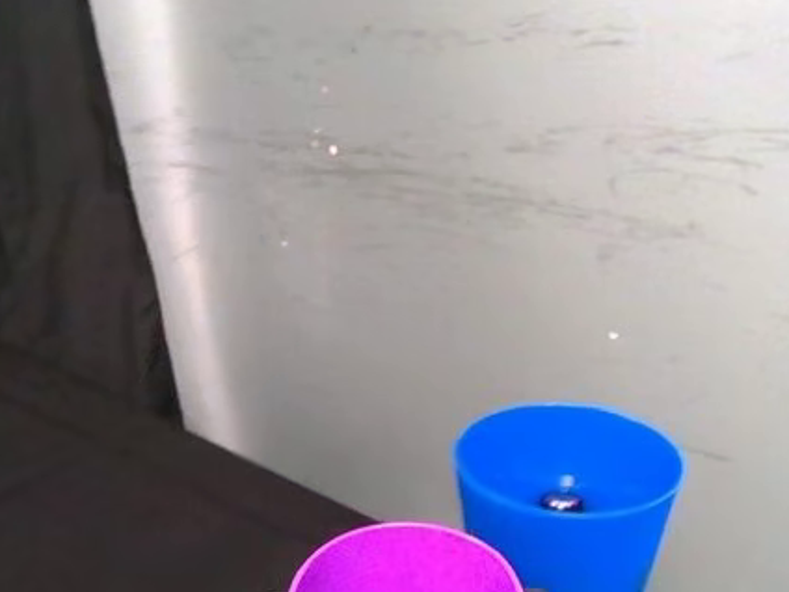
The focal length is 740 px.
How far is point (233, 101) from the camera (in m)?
0.854
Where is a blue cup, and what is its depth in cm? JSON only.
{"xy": [527, 458], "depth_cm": 24.0}
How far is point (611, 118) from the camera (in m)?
0.585
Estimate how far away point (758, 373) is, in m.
0.580
